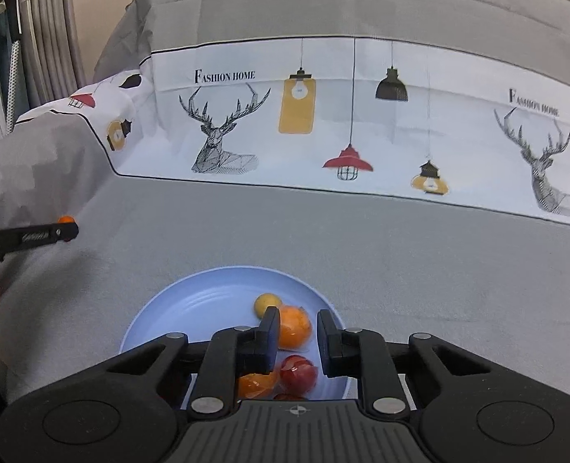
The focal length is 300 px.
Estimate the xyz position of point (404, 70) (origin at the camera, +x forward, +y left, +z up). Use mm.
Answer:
(468, -207, 288)

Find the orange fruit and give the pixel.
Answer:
(66, 220)

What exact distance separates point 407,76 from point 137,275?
0.525 metres

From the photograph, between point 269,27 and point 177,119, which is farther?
point 177,119

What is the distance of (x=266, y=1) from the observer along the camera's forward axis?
0.486 metres

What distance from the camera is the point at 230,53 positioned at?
536 millimetres

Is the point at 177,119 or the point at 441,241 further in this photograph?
the point at 177,119

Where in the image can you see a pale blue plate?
(178, 296)

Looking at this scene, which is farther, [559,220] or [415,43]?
[415,43]

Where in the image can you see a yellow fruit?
(267, 303)

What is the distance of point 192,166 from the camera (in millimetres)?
541

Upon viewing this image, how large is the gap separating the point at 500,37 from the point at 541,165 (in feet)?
0.854

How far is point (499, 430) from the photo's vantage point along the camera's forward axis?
0.128 feet

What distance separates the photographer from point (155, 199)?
47.0cm

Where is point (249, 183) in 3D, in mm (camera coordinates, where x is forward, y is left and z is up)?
(491, 57, 78)

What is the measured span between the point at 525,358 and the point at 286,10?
657mm

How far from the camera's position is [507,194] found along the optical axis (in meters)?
0.422

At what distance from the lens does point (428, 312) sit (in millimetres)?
280

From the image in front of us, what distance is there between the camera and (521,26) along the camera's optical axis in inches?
14.61

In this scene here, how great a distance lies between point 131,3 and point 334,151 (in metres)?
0.669
